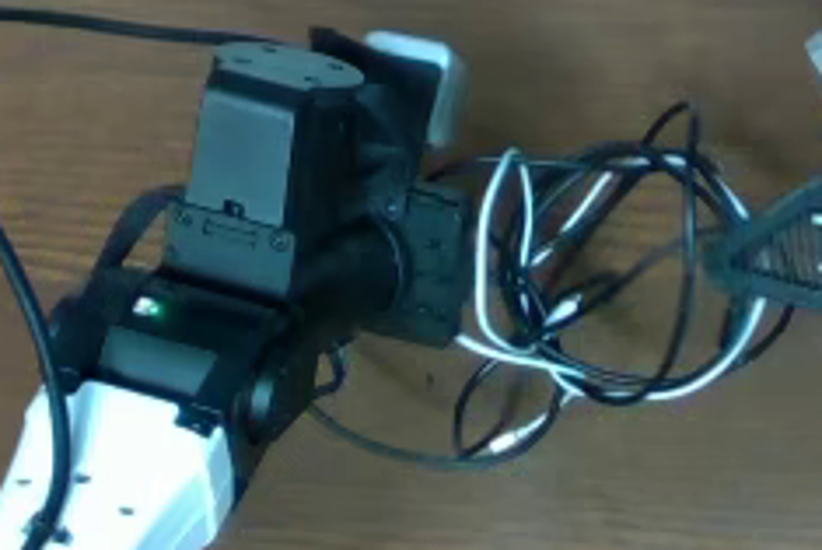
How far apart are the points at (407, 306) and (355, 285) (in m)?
0.057
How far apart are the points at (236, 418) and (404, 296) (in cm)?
17.2
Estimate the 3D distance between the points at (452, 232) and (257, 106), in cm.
14.2
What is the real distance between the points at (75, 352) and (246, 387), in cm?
5.8
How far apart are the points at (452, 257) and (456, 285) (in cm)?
1.2
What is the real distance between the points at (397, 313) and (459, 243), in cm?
4.7
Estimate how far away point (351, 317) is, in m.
0.655
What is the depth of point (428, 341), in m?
0.706
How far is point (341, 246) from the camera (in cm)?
64.9
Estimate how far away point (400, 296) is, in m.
0.695
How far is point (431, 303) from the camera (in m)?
0.699
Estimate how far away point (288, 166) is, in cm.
57.1
